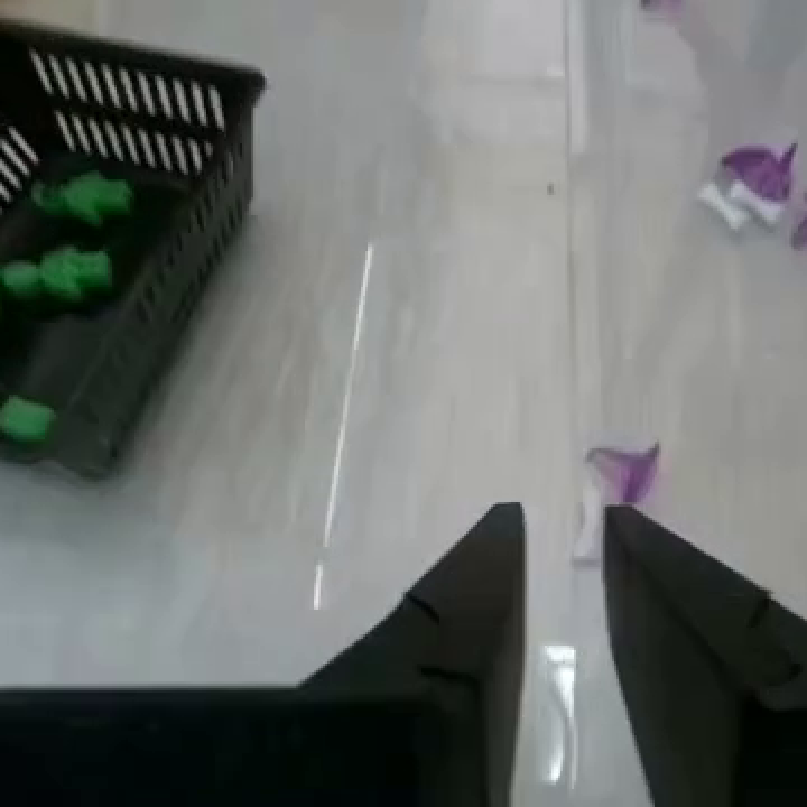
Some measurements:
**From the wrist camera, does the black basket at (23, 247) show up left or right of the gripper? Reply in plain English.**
I'd say left.

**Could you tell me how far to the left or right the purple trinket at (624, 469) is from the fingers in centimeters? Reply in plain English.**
From here, 3.1 centimetres to the right.

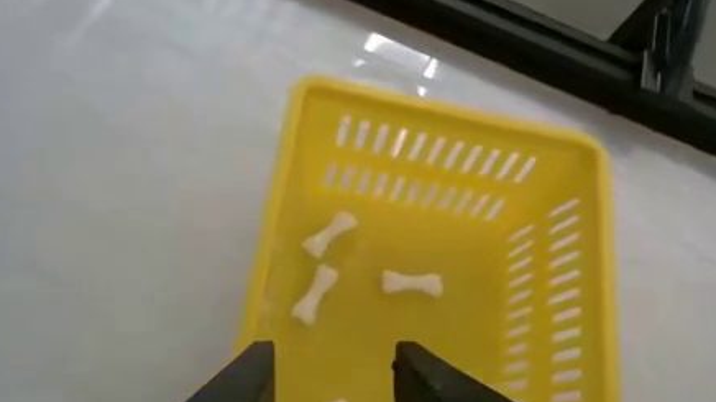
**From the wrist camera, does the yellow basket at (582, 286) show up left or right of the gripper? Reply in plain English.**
I'd say right.

